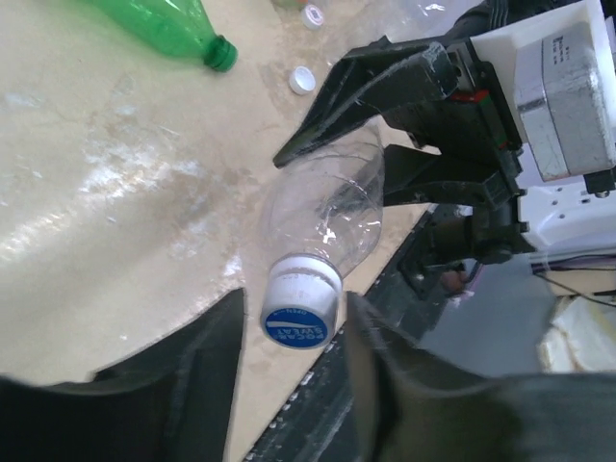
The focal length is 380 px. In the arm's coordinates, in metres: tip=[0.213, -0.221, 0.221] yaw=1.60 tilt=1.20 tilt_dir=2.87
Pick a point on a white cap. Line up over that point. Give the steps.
White cap: at (304, 284)
Where the gripper would land: (293, 295)
Offset right in the picture ≈ 0.002 m
Offset up in the picture ≈ 0.004 m
Picture right, in the arm's axes = (cos(yaw), sin(yaw)) = (cos(1.60), sin(1.60)) = (-0.029, 1.000)
Picture up, in the arm's axes = (-sin(yaw), cos(yaw)) = (-1.000, -0.029)
Move = offset right × picture right + offset up × picture up = 0.002 × (-0.029, 1.000) + 0.004 × (-1.000, -0.029) = (-0.004, 0.002) m
Goal = tip + move = (0.213, -0.221) + (-0.004, 0.002) = (0.209, -0.219) m
Length of the move = √((-0.004)² + 0.002²) = 0.004 m
Lined up to begin with (within 0.02 m)? 0.004 < 0.02, so yes
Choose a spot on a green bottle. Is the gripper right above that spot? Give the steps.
Green bottle: at (176, 26)
Where the gripper would land: (293, 295)
Offset right in the picture ≈ -0.014 m
Offset up in the picture ≈ 0.249 m
Picture right, in the arm's axes = (cos(yaw), sin(yaw)) = (cos(1.60), sin(1.60)) = (-0.029, 1.000)
Picture up, in the arm's axes = (-sin(yaw), cos(yaw)) = (-1.000, -0.029)
Move = offset right × picture right + offset up × picture up = -0.014 × (-0.029, 1.000) + 0.249 × (-1.000, -0.029) = (-0.249, -0.021) m
Goal = tip + move = (0.213, -0.221) + (-0.249, -0.021) = (-0.036, -0.242) m
Length of the move = √((-0.249)² + (-0.021)²) = 0.250 m
Lined up (within 0.02 m)? 0.250 ≥ 0.02, so no
